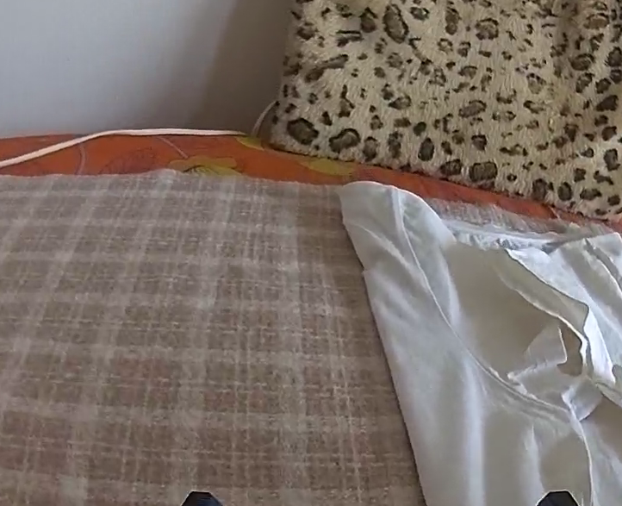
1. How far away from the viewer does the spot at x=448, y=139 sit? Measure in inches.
18.0 in
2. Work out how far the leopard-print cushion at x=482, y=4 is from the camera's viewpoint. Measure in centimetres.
42.4 cm
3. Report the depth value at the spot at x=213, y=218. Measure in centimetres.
36.3 cm
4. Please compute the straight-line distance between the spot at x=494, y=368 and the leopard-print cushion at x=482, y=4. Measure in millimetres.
332 mm
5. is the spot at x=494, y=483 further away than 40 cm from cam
No
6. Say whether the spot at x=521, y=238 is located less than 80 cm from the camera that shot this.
Yes
